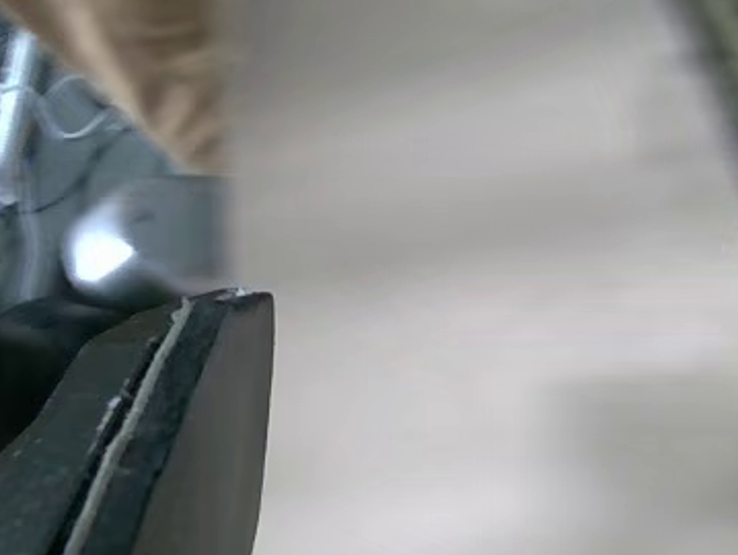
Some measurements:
Q1. At what distance from the camera does the spot at pixel [621, 338] appear?
A1. Looks like 18.8 cm.

Q2. how far away is the spot at pixel [237, 377] from the camera in this shot
A2. Close to 8.4 cm.

Q3. Determine the additional camera distance of the spot at pixel [144, 292] over the spot at pixel [500, 445].
A3. By about 24.9 cm.

Q4. Find the distance between the spot at pixel [116, 19] and the camera.
A4. Roughly 79.1 cm from the viewpoint.

Q5. What is the Euclidean distance between the spot at pixel [144, 292] and the spot at pixel [237, 377]?
A5. I'd say 37.2 cm.

Q6. Depth comparison between the spot at pixel [83, 56] and the spot at pixel [642, 299]: which is farther?
A6. the spot at pixel [83, 56]

